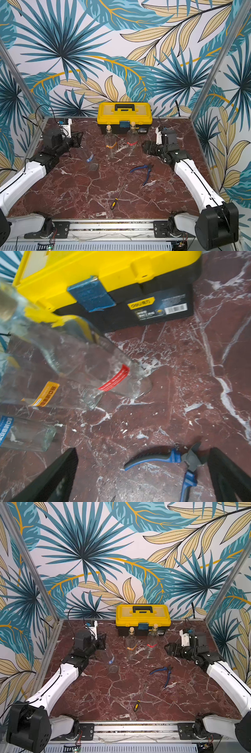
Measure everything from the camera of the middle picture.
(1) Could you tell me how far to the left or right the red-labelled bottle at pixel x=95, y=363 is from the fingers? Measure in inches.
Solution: left 2.2
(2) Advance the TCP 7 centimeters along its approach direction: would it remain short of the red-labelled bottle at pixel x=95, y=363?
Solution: yep
